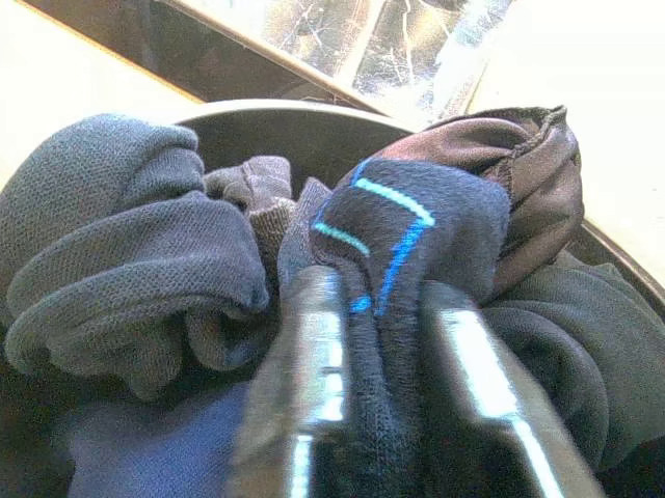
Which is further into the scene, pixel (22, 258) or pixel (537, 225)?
Pixel (537, 225).
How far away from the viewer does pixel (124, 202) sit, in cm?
9.7 cm.
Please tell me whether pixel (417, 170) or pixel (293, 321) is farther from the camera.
Pixel (417, 170).
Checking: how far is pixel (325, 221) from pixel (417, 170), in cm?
2.6 cm.
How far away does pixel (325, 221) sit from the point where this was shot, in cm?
10.5 cm.
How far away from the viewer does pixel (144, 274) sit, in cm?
9.1 cm.
